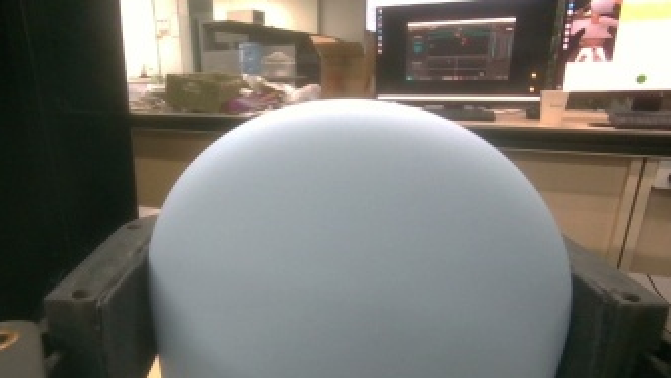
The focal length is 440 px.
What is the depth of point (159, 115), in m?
1.130
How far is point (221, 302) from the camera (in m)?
0.071
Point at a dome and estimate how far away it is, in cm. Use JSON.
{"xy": [360, 290], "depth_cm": 6.7}
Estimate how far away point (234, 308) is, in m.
0.071
